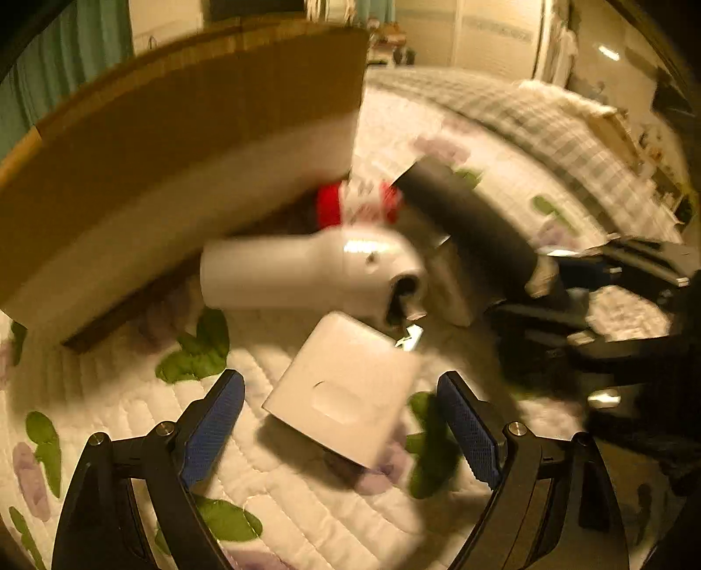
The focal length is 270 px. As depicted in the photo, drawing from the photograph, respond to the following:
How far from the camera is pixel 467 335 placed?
121 mm

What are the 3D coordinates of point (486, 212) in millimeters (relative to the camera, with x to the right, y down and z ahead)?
(61, -36, 95)

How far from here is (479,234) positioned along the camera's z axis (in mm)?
97

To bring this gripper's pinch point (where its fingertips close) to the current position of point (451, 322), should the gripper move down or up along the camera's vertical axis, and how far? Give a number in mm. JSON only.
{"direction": "up", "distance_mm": 24}

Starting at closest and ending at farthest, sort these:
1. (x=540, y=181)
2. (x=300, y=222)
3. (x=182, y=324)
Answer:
(x=182, y=324) → (x=300, y=222) → (x=540, y=181)

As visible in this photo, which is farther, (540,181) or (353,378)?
(540,181)

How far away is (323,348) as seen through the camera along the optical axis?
9.0 cm

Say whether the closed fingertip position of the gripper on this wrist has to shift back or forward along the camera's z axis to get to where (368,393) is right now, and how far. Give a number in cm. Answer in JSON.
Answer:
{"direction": "back", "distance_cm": 4.6}

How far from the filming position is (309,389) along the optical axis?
0.084m

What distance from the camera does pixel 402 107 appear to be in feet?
0.736

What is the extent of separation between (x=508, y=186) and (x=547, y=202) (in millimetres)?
37

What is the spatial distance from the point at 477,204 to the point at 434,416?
90mm

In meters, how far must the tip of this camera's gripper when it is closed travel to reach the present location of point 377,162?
0.140

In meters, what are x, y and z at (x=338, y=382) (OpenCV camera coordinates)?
(-0.001, 0.027, 0.086)

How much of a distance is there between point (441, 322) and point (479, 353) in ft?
0.082

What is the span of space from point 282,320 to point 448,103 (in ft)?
0.979

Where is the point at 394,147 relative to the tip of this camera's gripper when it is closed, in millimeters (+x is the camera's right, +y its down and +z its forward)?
(42, -152, 50)

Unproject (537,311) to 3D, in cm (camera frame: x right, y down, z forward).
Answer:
(8.1, 0.4, 8.9)

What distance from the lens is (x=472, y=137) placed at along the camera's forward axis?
0.195m

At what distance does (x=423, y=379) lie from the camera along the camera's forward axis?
0.366 ft

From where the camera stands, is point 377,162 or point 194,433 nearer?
point 194,433

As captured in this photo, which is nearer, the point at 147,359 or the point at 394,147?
the point at 147,359

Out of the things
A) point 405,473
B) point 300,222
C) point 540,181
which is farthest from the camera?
point 540,181

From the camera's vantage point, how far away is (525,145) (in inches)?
7.11

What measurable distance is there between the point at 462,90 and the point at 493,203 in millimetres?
237

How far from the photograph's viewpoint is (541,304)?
89 millimetres

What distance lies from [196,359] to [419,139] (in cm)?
22.2
